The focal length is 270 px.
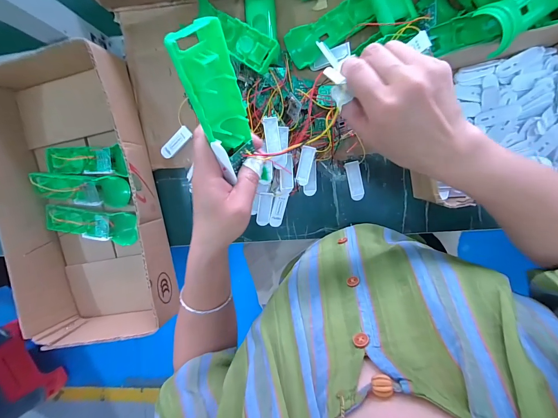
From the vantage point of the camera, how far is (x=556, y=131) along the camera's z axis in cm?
34.2

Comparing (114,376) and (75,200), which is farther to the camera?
(114,376)

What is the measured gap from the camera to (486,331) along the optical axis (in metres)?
0.20

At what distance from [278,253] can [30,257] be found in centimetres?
41.2

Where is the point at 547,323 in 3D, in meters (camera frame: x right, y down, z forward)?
(0.197, 0.084, 0.199)

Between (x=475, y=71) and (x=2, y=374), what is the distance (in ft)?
6.32

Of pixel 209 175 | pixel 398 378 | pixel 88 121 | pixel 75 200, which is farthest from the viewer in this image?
pixel 88 121

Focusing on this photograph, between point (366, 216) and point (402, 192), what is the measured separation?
0.209ft

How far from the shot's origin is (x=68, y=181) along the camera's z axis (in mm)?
439

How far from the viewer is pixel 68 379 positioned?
1.42 metres

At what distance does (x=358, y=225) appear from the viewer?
38.7 cm

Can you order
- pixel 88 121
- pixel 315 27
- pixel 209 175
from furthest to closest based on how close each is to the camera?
pixel 88 121 > pixel 315 27 > pixel 209 175

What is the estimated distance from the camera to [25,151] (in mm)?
453

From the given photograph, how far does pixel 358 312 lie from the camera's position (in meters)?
0.24

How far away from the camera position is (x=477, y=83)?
36.7cm

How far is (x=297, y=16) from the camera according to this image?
392 millimetres

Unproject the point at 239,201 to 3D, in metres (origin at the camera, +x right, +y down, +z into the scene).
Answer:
(-0.036, -0.007, 0.244)

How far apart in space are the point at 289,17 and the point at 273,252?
15.42 inches

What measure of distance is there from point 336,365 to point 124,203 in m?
0.38

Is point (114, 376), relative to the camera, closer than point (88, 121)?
No

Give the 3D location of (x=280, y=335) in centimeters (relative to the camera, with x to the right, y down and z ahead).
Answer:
(0.1, 12.1, 26.0)

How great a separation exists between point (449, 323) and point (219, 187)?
20.8 centimetres

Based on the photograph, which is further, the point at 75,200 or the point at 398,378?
the point at 75,200
